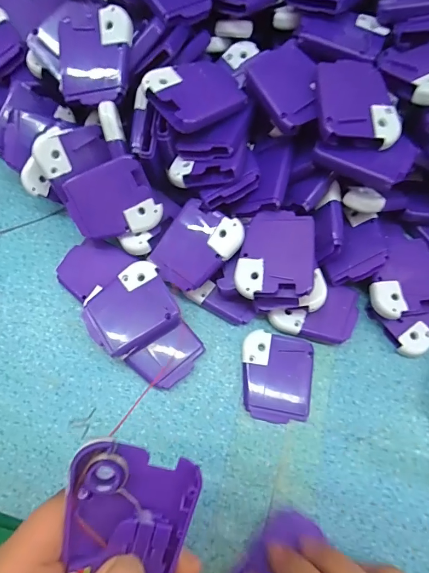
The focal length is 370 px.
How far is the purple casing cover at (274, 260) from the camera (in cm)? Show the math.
Edge pixels: (274, 212), (274, 298)
Real size ≈ 6.0 cm
Apparent size = 298 − 212 = 86 px
Distance from the camera = focal length × real size / apparent size = 370 × 6.0 / 86 = 25.8 cm
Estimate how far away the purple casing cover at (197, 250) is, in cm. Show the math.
Edge pixels: (221, 213), (171, 285)
Real size ≈ 6.4 cm
Apparent size = √((221 − 171)² + (285 − 213)²) = 88 px
Distance from the camera = focal length × real size / apparent size = 370 × 6.4 / 88 = 26.9 cm
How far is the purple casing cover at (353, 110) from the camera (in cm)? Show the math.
Edge pixels: (357, 61), (358, 146)
Real size ≈ 5.7 cm
Apparent size = √((358 − 357)² + (146 − 61)²) = 85 px
Distance from the camera = focal length × real size / apparent size = 370 × 5.7 / 85 = 24.8 cm
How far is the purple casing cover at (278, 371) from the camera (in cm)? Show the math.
Edge pixels: (277, 334), (277, 423)
Real size ≈ 6.5 cm
Apparent size = 423 − 334 = 89 px
Distance from the camera = focal length × real size / apparent size = 370 × 6.5 / 89 = 27.0 cm
